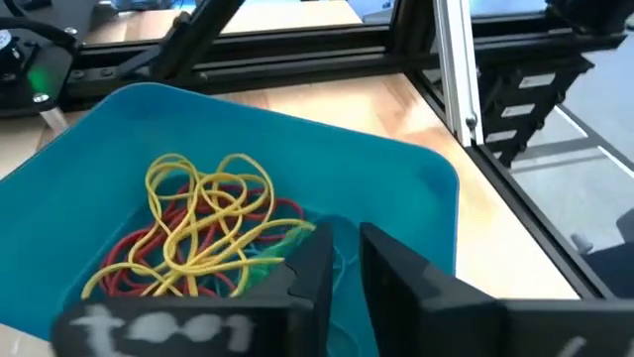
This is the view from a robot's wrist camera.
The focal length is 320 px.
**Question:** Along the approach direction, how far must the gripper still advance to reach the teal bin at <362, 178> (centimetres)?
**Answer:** Around 7.0 centimetres

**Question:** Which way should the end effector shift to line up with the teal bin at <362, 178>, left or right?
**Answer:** Right

